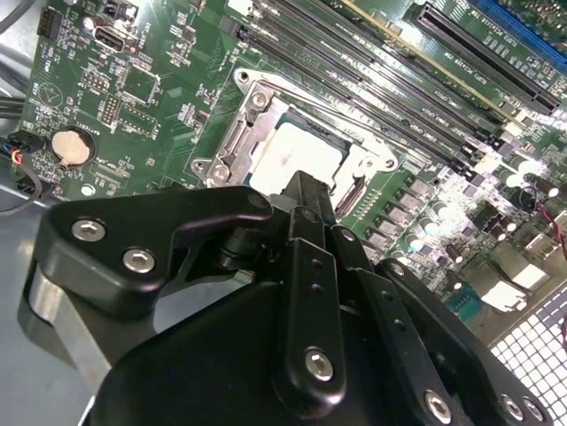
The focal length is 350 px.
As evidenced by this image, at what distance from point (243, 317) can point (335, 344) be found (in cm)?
2.0

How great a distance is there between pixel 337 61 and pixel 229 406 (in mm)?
165

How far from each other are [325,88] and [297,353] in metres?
0.151

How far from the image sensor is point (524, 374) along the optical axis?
19.8 cm

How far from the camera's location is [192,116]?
0.627ft

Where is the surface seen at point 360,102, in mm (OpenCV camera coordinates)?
(42, -58, 186)

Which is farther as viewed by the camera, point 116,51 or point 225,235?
point 116,51

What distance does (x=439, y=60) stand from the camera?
0.177 m

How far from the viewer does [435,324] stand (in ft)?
0.330

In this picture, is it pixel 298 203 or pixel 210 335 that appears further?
pixel 298 203

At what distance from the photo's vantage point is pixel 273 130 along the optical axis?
0.617 feet

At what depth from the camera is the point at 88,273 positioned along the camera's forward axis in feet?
0.213

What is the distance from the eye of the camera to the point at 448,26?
162 mm

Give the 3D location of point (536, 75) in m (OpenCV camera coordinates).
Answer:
(0.133, -0.071, 0.182)

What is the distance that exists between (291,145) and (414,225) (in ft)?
0.318

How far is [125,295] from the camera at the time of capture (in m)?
0.065

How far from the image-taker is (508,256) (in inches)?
8.58

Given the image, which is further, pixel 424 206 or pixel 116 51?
pixel 424 206

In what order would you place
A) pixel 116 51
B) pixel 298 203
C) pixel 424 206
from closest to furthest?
pixel 298 203, pixel 116 51, pixel 424 206

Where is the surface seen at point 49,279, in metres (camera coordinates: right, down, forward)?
(-0.046, 0.013, 0.068)

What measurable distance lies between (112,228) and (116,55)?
0.461ft

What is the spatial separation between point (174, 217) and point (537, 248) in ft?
0.737

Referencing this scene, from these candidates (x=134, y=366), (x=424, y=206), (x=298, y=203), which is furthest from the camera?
(x=424, y=206)
